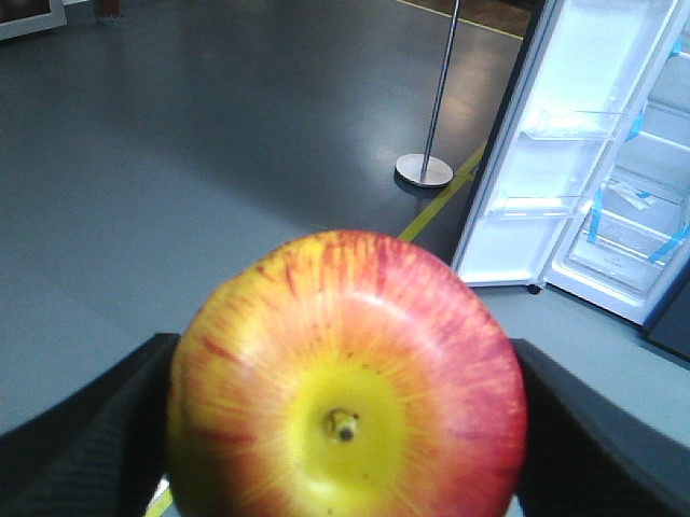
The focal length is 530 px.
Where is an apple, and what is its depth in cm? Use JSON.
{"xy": [345, 366], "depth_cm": 9.5}
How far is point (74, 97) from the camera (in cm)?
261.0
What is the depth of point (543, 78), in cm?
133.5
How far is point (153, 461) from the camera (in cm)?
10.4
